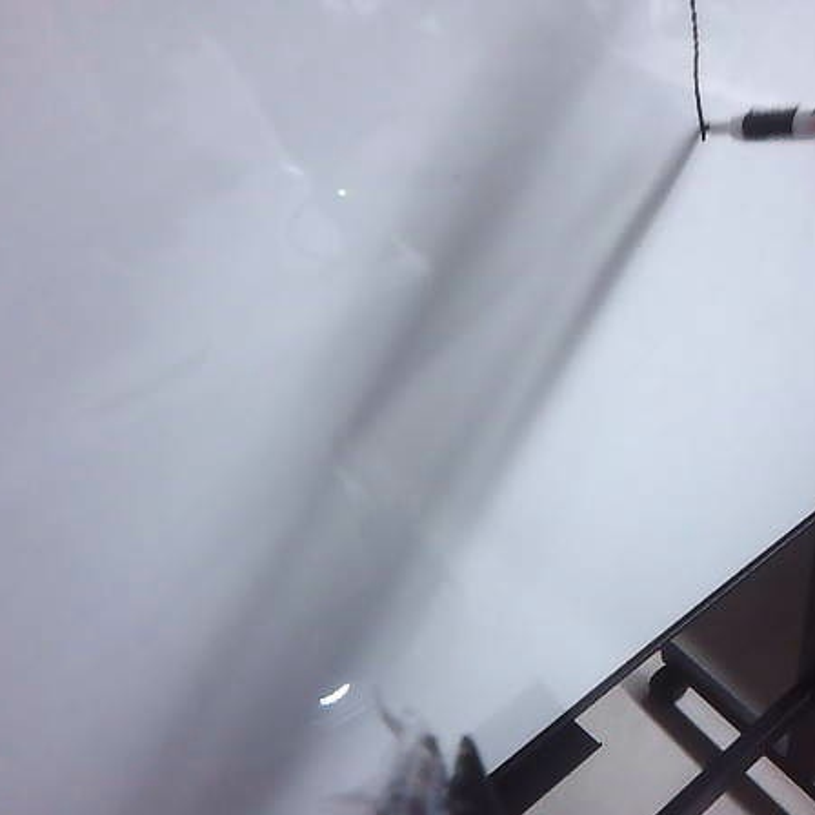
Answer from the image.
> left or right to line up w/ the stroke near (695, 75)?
right
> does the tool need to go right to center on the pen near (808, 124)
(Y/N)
Y
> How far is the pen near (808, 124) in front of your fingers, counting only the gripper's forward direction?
about 31.0 centimeters
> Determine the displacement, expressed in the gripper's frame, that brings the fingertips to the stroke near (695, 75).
right 8.7 centimeters, then up 4.0 centimeters, then forward 36.1 centimeters
